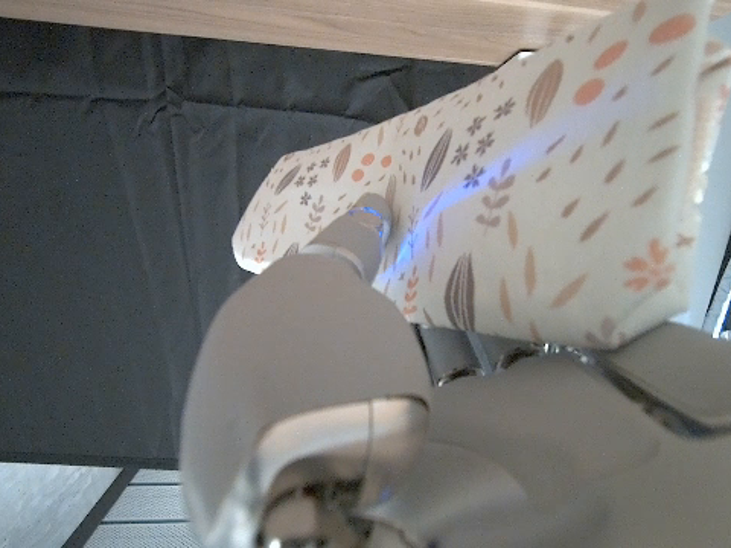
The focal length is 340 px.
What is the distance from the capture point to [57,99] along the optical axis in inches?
22.80

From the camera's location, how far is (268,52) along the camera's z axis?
57.1 cm

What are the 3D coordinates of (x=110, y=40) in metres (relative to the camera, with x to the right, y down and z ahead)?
(-0.395, -0.333, 0.553)

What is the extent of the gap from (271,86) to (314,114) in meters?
0.079

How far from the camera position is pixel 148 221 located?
0.653 m

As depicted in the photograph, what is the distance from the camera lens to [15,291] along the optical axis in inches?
27.34

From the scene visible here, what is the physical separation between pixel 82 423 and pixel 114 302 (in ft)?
1.048

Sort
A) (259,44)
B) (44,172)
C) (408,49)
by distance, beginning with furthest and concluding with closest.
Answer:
(44,172), (259,44), (408,49)

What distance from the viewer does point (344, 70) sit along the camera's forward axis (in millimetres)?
586

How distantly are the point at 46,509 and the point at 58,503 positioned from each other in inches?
1.92

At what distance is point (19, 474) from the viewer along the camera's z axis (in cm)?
109.6

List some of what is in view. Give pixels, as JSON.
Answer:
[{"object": "pen bag", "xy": [541, 181]}]

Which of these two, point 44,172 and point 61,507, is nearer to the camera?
point 44,172

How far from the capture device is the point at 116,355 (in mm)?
741

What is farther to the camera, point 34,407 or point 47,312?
point 34,407

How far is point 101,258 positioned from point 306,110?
0.479m

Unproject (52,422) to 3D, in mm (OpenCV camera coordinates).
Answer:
(-725, 318, 790)

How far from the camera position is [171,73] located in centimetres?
57.3
